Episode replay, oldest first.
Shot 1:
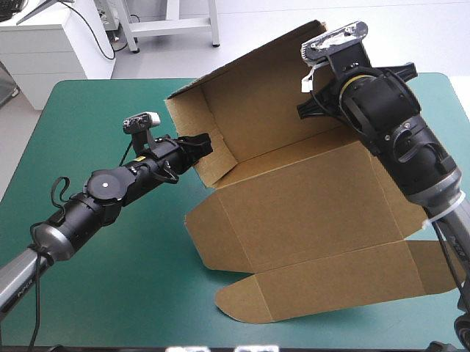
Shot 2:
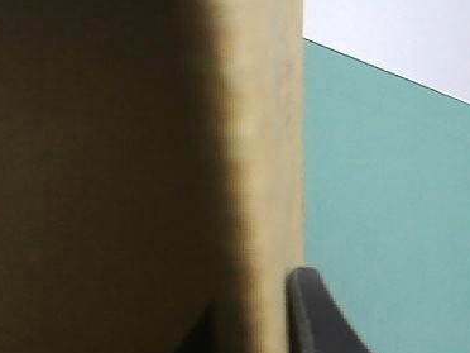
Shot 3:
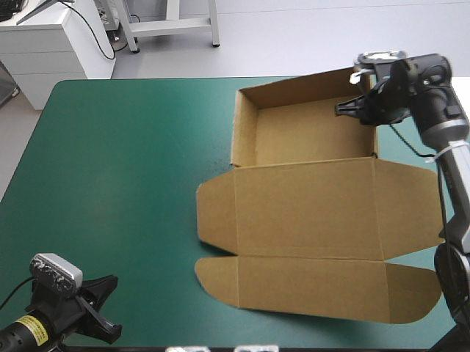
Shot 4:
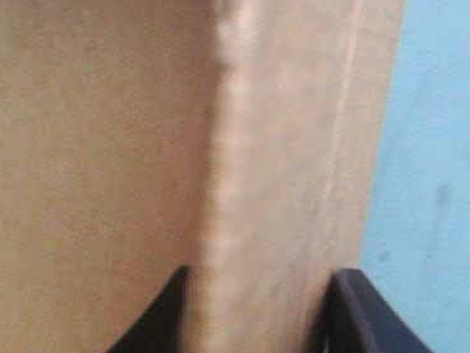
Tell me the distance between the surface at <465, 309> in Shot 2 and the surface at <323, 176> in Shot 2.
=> 17.2 centimeters
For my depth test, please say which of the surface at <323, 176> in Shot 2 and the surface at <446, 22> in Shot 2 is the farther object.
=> The surface at <446, 22> in Shot 2
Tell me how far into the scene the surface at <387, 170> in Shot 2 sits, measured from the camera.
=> 59.5 centimeters
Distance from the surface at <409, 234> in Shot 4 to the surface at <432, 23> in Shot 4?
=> 9.6 centimeters
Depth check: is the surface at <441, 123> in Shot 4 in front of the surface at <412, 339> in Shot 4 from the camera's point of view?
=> No
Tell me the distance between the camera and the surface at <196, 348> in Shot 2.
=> 9.0 centimeters
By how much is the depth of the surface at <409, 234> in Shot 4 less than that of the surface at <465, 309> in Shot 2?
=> 27.3 centimeters
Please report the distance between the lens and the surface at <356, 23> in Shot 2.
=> 74.8 centimeters
